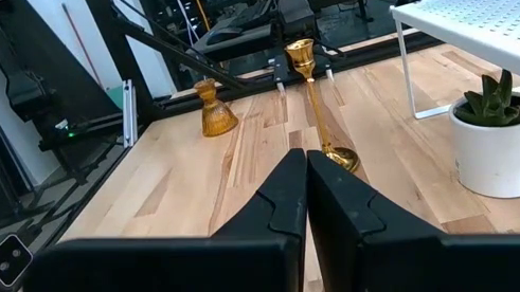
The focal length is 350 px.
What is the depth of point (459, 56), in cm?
64.5
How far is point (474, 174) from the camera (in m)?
0.32
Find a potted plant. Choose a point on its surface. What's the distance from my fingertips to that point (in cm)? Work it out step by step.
Where the fingertips would meet: at (311, 162), depth: about 10.9 cm
Potted plant: at (498, 117), depth: about 29.2 cm
Forward = object depth - fingertip depth = 29.2 - 10.9 = 18.3 cm
Right of the fingertips: about 17.7 cm
Down from the fingertips: about -0.7 cm
Total distance = sqrt(forward^2 + right^2 + down^2) = sqrt(18.3^2 + 17.7^2 + (-0.7)^2) = 25.5 cm
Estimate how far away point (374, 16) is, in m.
3.52
